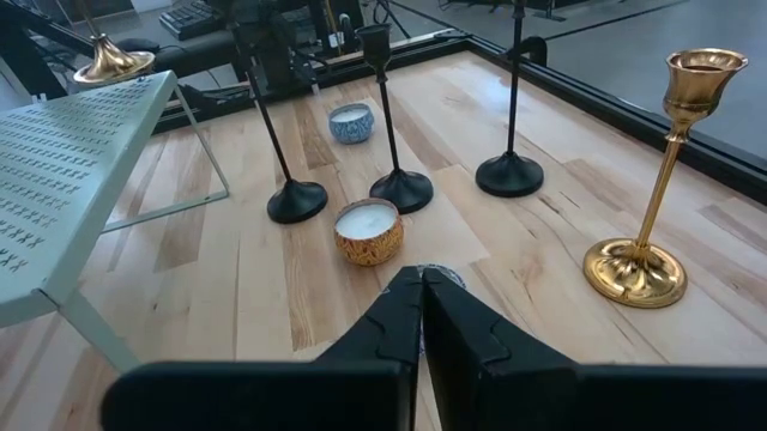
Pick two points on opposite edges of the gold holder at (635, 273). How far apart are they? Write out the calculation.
Actual size ≈ 16.2 cm
Edge pixels: (626, 304), (696, 49)
Size in pixels = √((696 − 626)² + (304 − 49)²) = 264 px
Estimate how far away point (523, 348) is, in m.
0.061
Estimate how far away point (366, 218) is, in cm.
34.3
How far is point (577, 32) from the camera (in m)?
3.063
